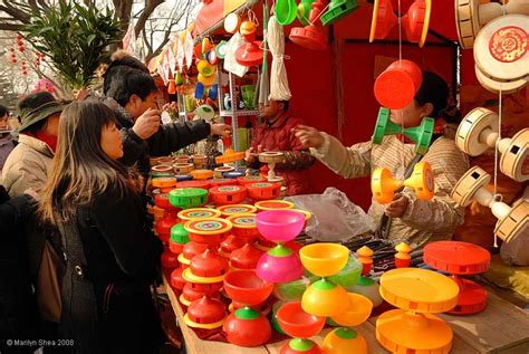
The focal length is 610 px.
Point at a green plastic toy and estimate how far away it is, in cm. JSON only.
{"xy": [410, 132], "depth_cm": 166.3}
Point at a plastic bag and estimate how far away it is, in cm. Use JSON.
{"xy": [333, 216], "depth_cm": 223.0}
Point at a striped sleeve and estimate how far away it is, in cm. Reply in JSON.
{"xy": [444, 184], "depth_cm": 186.2}
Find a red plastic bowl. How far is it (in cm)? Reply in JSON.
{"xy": [247, 287], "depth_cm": 154.3}
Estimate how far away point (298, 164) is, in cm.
324.5
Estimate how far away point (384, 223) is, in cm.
212.2
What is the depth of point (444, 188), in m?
1.858
